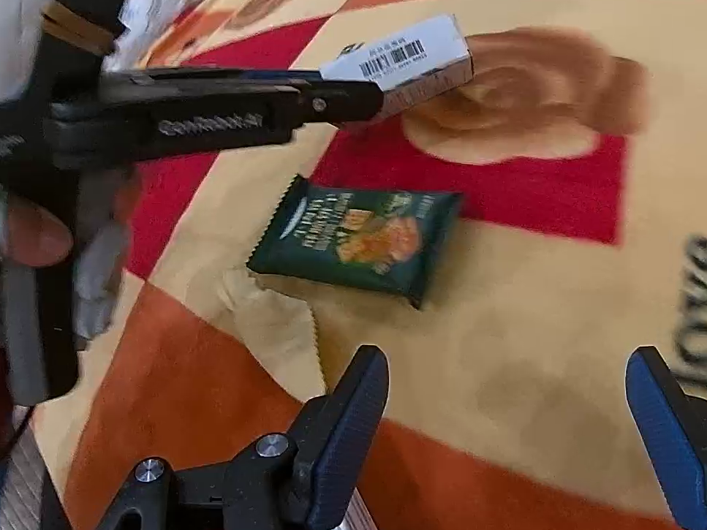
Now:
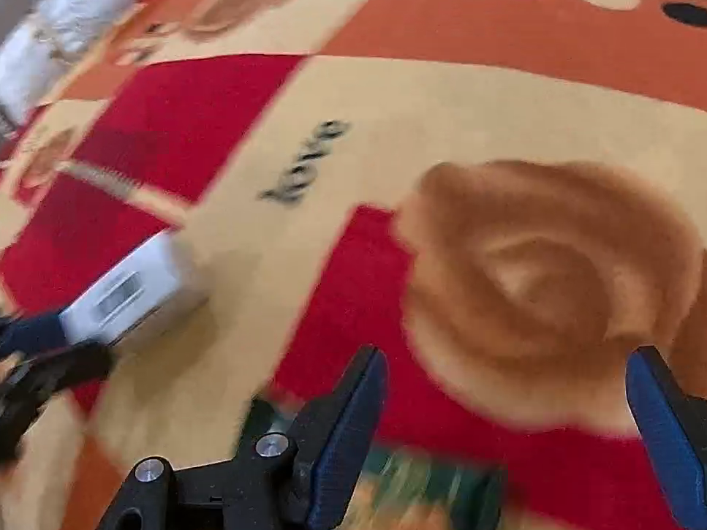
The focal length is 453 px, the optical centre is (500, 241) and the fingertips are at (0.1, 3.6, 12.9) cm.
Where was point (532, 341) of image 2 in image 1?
[488, 118]
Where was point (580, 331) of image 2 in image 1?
[521, 108]
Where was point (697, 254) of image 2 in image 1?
[608, 59]
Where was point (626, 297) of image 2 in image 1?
[554, 86]
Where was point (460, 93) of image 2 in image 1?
[440, 10]
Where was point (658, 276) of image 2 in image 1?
[578, 73]
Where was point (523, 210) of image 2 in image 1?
[482, 57]
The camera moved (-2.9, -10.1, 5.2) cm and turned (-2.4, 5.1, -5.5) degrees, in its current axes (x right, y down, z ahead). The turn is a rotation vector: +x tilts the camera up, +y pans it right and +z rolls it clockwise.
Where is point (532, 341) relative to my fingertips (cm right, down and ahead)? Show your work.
Same point in image 1: (488, 118)
Lens distortion: small
With the camera's turn undone = (488, 118) rotated by (2.4, -5.1, 5.5) degrees = (460, 94)
Parallax in y = 94 - 341 = -247 px
Pixels from centre = 94 - 241 = -147 px
Depth = (focal length * move down - pixels from centre * move ahead) / parallax = (453 * (-10.1) - (-147) * 5.2) / (-247) = (-4575.3 - (-764.4)) / (-247) = -3810.9 / (-247) = 15.4 cm
Right of the camera = (x - centre x) * depth / focal length = (532 - 500) * 15.4 / 453 = 1.1 cm
Down from the camera = (y - centre y) * depth / focal length = (341 - 241) * 15.4 / 453 = 3.4 cm
Offset = (right, down, depth) - fingertips = (1.1, 3.4, 15.4) - (0.1, 3.6, 12.9) = (1.0, -0.2, 2.5) cm
Between the fingers? no
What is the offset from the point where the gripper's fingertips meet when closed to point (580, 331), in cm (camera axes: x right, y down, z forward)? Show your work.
Same point in image 1: (521, 108)
Lens distortion: small
With the camera's turn undone = (521, 108) rotated by (2.4, -5.1, 5.5) degrees = (494, 88)
Parallax in y = 88 - 331 = -243 px
Pixels from centre = 88 - 241 = -153 px
Depth = (focal length * move down - pixels from centre * move ahead) / parallax = (453 * (-10.1) - (-153) * 5.2) / (-243) = (-4575.3 - (-795.6)) / (-243) = -3779.7 / (-243) = 15.6 cm
Right of the camera = (x - centre x) * depth / focal length = (580 - 500) * 15.6 / 453 = 2.8 cm
Down from the camera = (y - centre y) * depth / focal length = (331 - 241) * 15.6 / 453 = 3.1 cm
Offset = (right, down, depth) - fingertips = (2.8, 3.1, 15.6) - (0.1, 3.6, 12.9) = (2.7, -0.5, 2.7) cm
Between the fingers? no
